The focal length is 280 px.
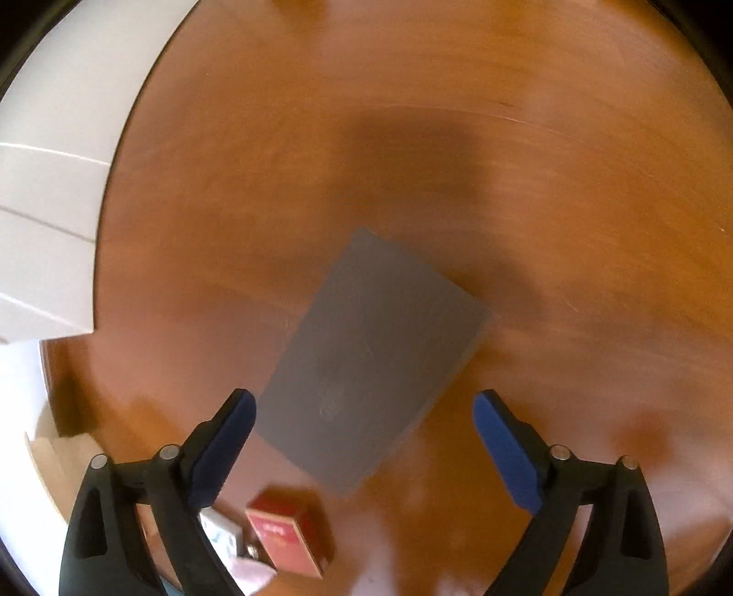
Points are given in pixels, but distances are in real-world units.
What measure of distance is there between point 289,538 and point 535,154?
1.079 feet

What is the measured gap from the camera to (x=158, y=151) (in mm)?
214

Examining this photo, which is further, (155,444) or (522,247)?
(155,444)

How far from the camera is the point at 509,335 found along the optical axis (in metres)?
0.141

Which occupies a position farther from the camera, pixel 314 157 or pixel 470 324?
pixel 314 157

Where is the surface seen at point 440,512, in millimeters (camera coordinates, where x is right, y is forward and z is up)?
(53, 157, -138)

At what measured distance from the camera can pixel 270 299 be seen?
17.9 cm

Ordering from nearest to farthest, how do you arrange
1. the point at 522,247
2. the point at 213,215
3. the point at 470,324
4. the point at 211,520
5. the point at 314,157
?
the point at 470,324 → the point at 522,247 → the point at 314,157 → the point at 213,215 → the point at 211,520

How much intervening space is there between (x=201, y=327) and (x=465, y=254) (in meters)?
0.199

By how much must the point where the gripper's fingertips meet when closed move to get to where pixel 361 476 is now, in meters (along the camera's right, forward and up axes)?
(-0.003, 0.002, -0.048)

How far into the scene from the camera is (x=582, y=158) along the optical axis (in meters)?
0.117

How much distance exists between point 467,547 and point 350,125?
0.318 meters

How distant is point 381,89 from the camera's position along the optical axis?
148 millimetres

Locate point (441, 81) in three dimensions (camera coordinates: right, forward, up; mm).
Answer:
(53, 137, 159)

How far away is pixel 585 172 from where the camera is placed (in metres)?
0.118

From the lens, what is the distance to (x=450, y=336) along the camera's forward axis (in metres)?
0.118

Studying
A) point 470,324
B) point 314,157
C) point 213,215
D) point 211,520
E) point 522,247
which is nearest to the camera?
point 470,324

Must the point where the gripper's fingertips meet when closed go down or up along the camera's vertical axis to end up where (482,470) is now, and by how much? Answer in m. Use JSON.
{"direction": "down", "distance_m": 0.062}

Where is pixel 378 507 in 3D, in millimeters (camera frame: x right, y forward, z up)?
(10, 169, -139)

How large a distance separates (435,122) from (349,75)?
3.21 inches

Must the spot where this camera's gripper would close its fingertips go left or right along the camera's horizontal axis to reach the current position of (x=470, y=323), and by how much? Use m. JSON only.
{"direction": "right", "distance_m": 0.044}

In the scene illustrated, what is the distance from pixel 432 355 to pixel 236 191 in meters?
0.181

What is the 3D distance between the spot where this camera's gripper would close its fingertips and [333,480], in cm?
5.8

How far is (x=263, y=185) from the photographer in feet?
0.577

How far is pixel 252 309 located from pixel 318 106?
155 millimetres

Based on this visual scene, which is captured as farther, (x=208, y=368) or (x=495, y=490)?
(x=208, y=368)

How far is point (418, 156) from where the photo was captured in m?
0.147
